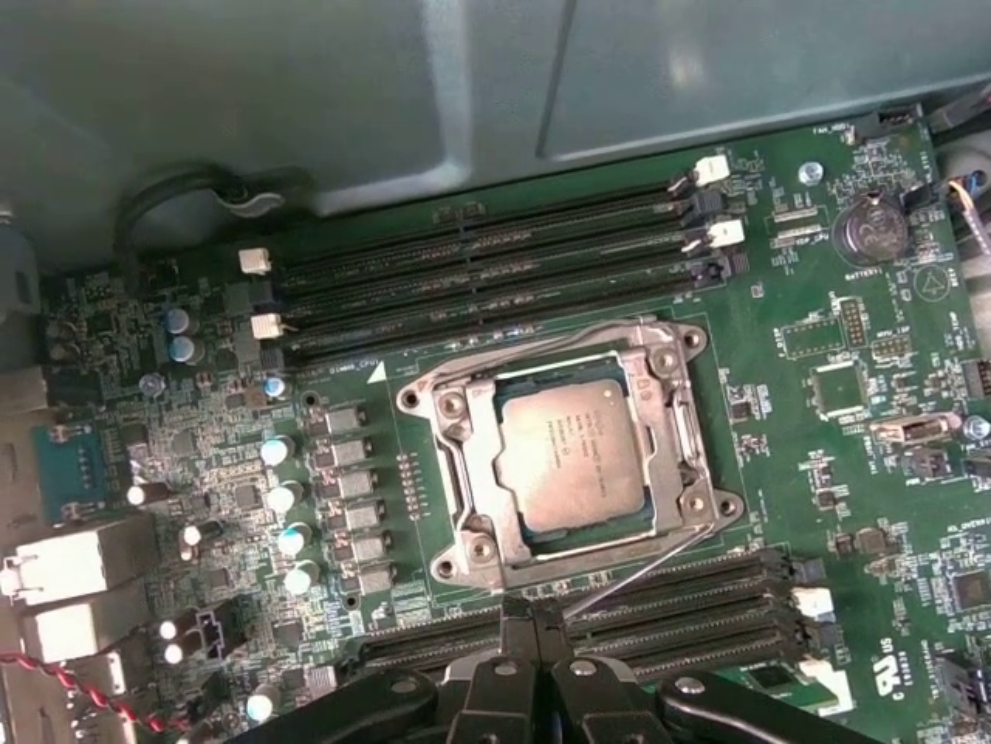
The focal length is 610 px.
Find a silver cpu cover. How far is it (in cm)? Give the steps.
Location: (559, 458)
Edge pixels: (443, 480), (698, 426)
Size in pixels = √((698 - 443)² + (480 - 426)²) = 261 px
Physical size ≈ 8.3 cm
Distance from the camera = focal length × physical size / size in pixels = 610 × 8.3 / 261 = 19.4 cm
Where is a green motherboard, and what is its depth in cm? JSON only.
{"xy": [838, 375], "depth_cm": 20.3}
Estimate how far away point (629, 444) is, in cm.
19.2
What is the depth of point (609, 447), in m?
0.192
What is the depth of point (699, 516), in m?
0.194
